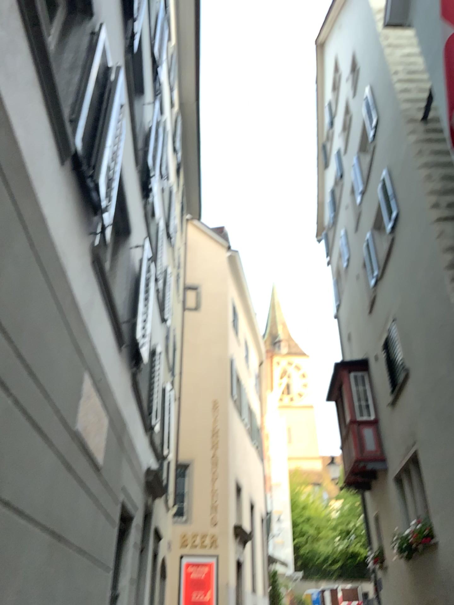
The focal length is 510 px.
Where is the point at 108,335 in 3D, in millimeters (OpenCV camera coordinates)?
(-1026, 298, 4398)

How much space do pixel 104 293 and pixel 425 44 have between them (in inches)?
117

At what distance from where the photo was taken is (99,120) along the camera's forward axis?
3594 mm

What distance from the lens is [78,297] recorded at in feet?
11.1

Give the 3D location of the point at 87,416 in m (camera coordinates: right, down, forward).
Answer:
(-1.02, 0.83, 3.71)

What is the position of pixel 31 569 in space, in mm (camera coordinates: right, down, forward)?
(-954, 1299, 2471)

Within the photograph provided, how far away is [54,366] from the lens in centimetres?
284

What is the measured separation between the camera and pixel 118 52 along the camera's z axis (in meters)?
4.57

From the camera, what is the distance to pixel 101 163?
369cm

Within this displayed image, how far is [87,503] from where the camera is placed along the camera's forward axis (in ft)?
12.1

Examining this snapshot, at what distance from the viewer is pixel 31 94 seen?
2.38m

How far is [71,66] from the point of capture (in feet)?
10.7

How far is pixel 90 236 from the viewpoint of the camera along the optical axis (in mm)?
3670

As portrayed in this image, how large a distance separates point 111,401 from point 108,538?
1.18 m

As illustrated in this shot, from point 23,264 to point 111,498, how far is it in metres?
2.86
